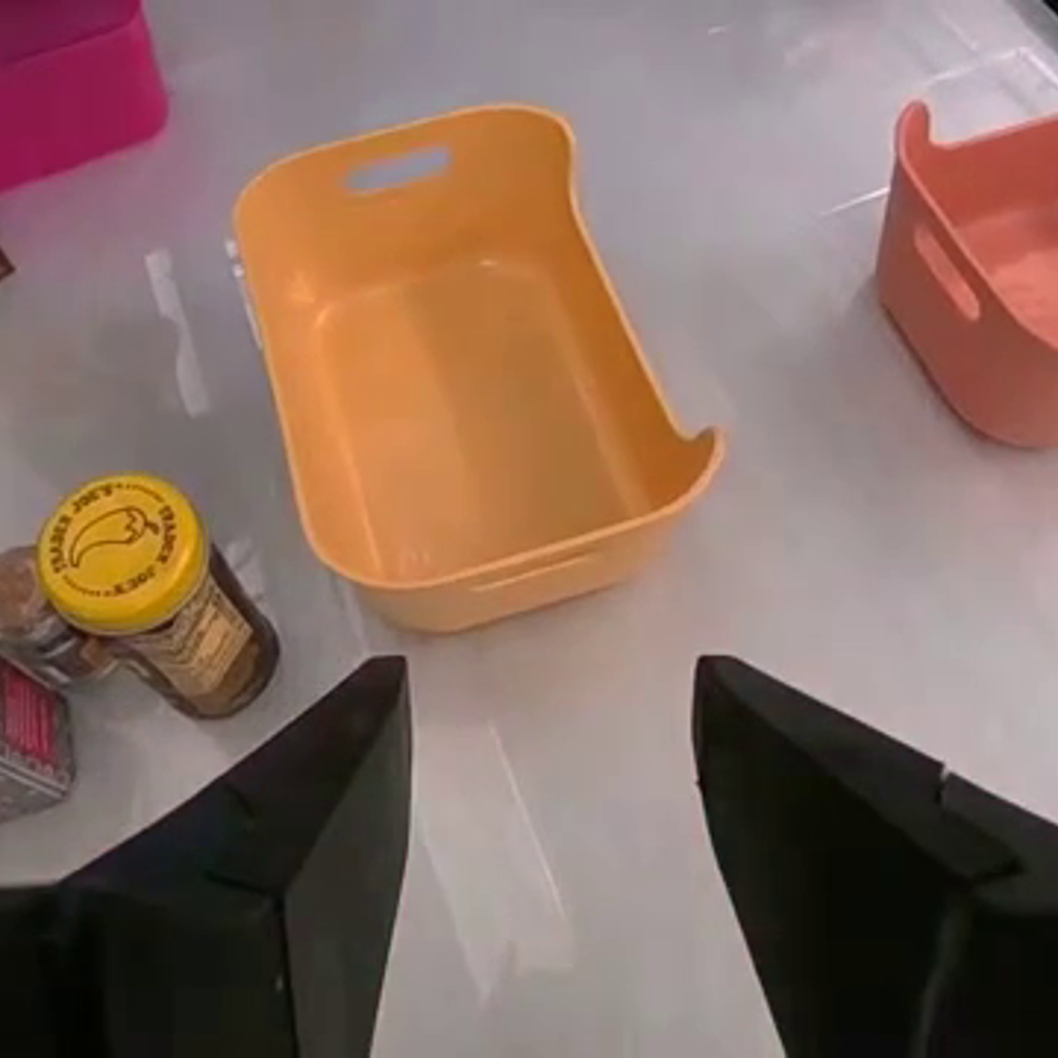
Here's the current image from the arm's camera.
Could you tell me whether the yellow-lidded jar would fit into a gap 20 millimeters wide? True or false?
False
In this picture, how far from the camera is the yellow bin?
407 millimeters
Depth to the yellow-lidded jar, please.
277 millimeters
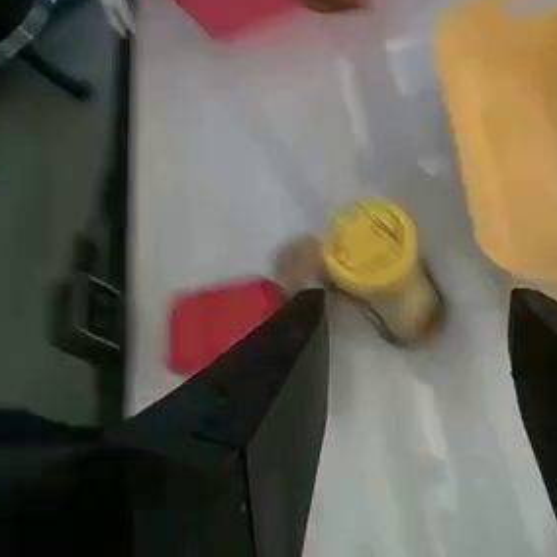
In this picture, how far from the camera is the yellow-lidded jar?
315 millimeters
